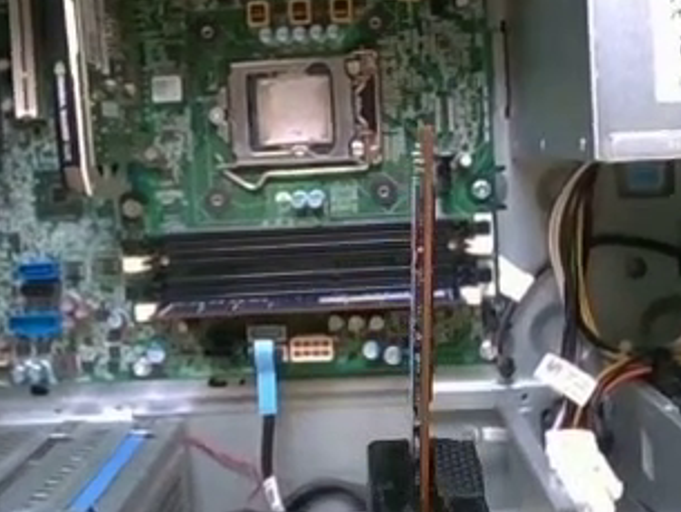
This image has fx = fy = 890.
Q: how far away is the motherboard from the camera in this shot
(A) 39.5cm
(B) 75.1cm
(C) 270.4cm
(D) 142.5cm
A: A
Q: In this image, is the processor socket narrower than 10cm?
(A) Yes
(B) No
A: A
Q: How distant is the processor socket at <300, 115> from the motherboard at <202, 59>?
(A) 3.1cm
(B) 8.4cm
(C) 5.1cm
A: C
